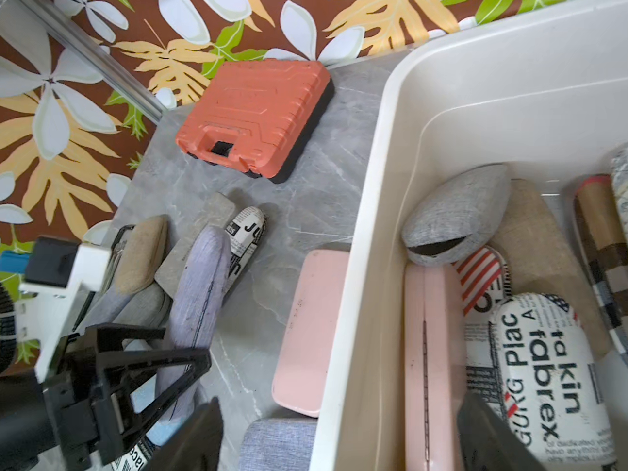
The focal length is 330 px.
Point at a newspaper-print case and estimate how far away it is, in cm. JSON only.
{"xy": [552, 387], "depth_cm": 21.4}
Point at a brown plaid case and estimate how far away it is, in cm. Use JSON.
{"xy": [622, 307], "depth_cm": 22.9}
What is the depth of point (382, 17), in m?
0.517
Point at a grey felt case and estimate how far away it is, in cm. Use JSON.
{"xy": [456, 216], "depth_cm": 20.0}
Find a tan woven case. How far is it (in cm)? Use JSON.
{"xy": [542, 256], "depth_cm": 27.4}
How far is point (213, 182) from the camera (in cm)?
59.6
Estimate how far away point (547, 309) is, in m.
0.226
